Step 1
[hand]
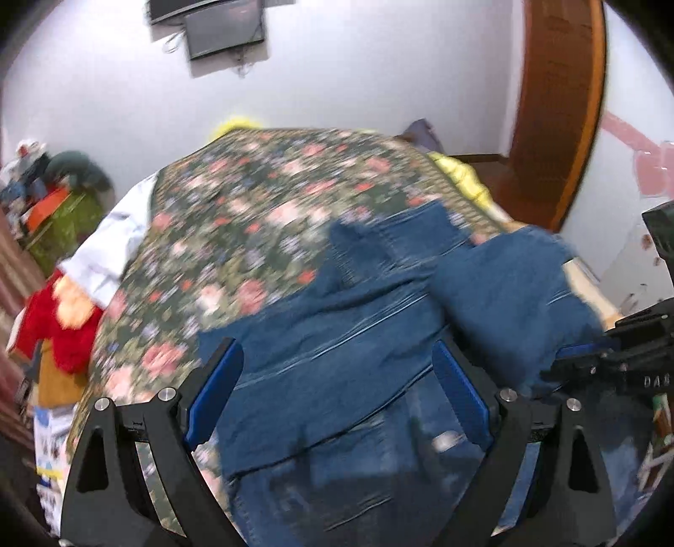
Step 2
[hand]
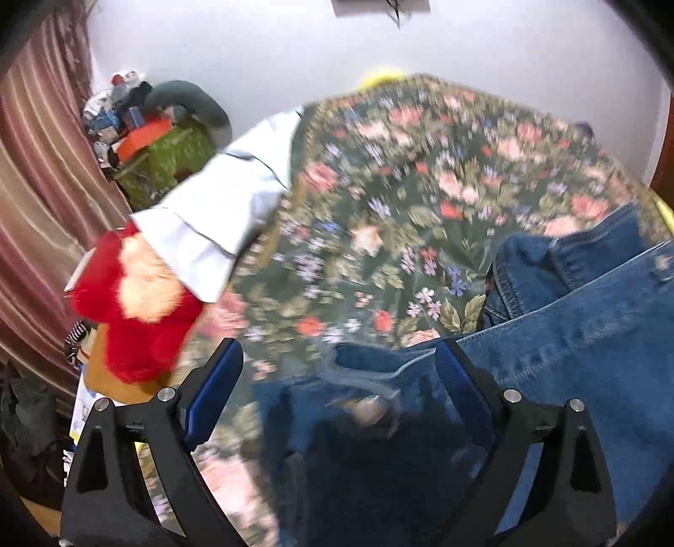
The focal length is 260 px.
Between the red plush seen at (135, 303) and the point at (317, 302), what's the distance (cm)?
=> 25.1 cm.
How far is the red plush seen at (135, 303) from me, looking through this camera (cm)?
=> 26.3 cm.
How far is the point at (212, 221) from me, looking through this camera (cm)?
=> 34.7 cm.
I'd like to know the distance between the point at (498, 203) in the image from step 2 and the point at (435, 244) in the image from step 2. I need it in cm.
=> 11.1 cm.
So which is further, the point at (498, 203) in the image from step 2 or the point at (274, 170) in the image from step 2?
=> The point at (274, 170) in the image from step 2.
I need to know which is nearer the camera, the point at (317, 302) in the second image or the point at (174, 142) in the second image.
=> The point at (317, 302) in the second image.
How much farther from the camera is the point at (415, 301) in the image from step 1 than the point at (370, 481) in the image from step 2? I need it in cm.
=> 16.4 cm.
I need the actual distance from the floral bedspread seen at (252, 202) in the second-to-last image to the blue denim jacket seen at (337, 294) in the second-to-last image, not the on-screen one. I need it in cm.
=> 32.1 cm.
